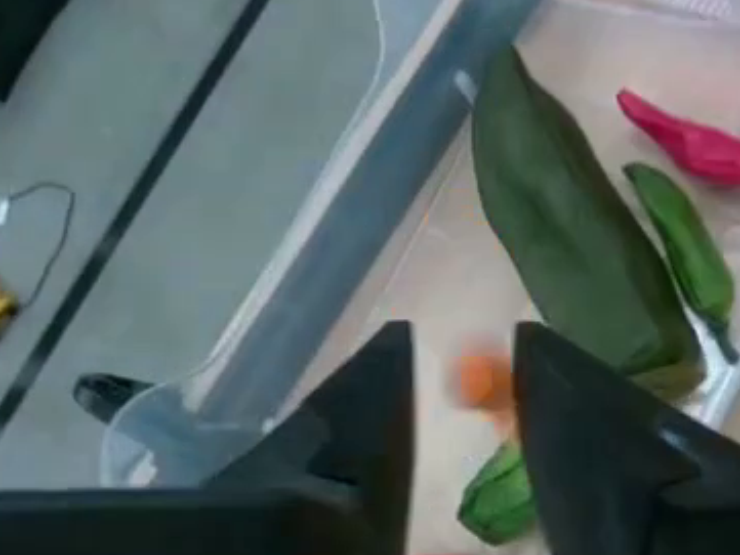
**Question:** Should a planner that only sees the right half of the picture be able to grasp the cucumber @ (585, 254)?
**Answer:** Yes.

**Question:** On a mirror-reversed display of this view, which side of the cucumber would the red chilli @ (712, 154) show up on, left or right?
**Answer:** Left.

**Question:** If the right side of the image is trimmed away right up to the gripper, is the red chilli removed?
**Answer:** Yes.

